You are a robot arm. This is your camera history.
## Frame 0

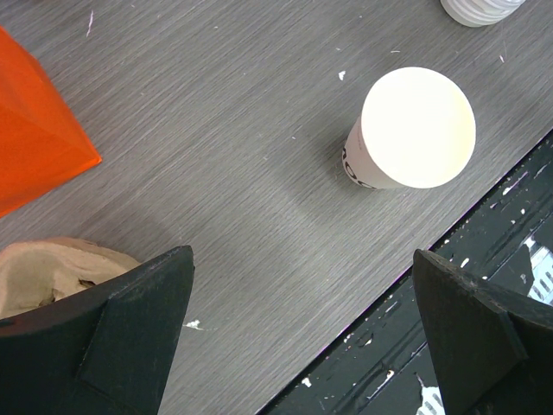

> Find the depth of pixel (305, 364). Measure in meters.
0.349
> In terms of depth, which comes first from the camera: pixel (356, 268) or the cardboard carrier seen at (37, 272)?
cardboard carrier seen at (37, 272)
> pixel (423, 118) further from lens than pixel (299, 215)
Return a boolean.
false
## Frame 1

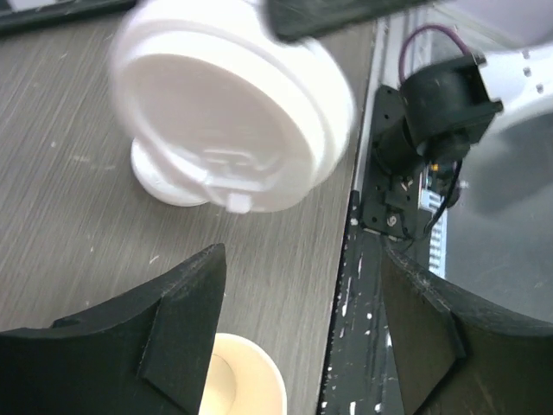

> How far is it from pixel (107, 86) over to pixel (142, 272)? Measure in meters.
0.188
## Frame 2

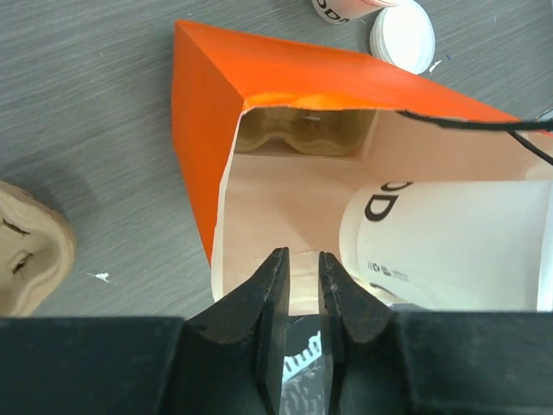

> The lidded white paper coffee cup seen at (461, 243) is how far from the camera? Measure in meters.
0.160
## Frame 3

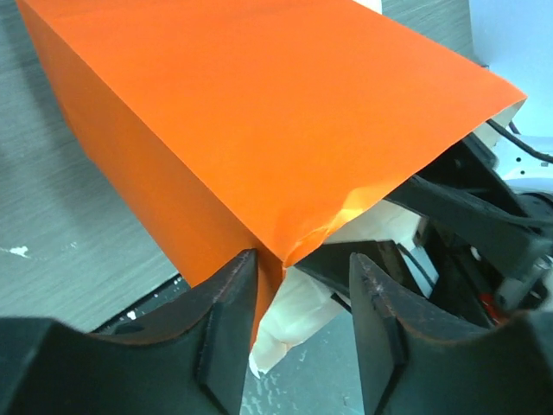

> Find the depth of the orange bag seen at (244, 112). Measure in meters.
0.183
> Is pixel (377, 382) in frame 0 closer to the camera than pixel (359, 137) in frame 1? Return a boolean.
true
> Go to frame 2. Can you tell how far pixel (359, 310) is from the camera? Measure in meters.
0.081
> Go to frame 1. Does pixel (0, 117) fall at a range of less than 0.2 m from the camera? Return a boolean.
false
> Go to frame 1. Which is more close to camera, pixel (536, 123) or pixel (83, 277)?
pixel (83, 277)
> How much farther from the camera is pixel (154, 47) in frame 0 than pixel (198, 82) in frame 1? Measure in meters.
0.250
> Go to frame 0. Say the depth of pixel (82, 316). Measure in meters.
0.081
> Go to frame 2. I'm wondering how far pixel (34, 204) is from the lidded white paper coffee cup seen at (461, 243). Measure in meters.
0.311
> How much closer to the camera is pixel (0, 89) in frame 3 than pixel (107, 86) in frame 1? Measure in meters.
0.078
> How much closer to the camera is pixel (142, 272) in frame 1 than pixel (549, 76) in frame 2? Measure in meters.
0.265
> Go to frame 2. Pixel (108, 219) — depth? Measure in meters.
0.390
